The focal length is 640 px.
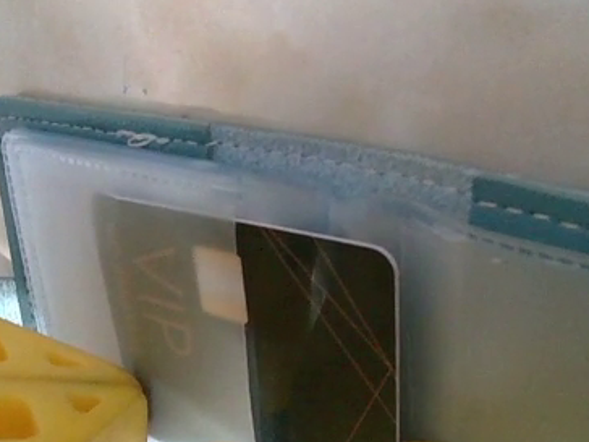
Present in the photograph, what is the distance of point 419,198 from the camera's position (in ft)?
0.253

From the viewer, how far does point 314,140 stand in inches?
3.37

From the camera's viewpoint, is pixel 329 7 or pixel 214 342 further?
pixel 214 342

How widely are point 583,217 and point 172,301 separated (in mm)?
65

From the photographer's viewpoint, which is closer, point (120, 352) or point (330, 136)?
point (330, 136)

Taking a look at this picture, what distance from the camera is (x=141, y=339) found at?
113mm

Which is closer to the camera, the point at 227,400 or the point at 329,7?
the point at 329,7

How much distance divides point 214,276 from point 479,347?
41mm

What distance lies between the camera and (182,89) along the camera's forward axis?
0.325 ft

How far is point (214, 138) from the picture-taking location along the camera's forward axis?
0.096 m

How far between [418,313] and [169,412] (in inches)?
2.18

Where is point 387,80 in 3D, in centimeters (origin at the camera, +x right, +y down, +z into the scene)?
(1.1, -1.7, 7.8)

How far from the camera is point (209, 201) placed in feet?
0.309

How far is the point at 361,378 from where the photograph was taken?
8.6 cm

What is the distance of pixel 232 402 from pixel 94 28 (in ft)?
0.214

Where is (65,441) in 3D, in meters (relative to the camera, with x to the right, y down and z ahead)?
(-0.032, 0.031, 0.088)

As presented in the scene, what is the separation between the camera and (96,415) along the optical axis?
0.098 metres

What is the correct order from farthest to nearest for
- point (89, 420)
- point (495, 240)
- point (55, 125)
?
1. point (55, 125)
2. point (89, 420)
3. point (495, 240)

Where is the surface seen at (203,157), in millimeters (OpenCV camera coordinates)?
(-14, -9, 96)

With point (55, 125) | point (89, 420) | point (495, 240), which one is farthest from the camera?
point (55, 125)

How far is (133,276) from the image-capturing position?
0.109 m

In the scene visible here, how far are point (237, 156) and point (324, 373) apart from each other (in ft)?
0.109
